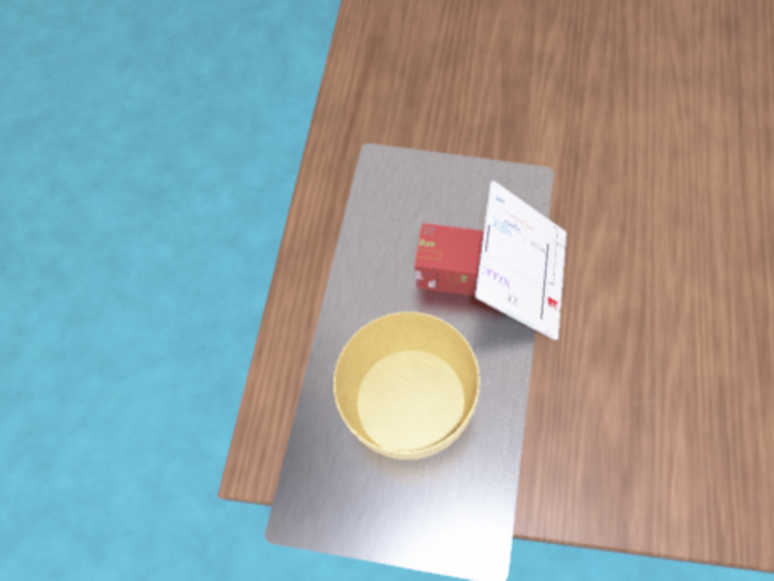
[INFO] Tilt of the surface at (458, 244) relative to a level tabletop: 0°
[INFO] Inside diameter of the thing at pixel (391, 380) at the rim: 125 millimetres
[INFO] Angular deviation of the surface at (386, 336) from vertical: 9°
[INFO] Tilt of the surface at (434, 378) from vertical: 90°
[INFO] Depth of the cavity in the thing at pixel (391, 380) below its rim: 73 millimetres
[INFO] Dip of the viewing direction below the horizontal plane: 66°
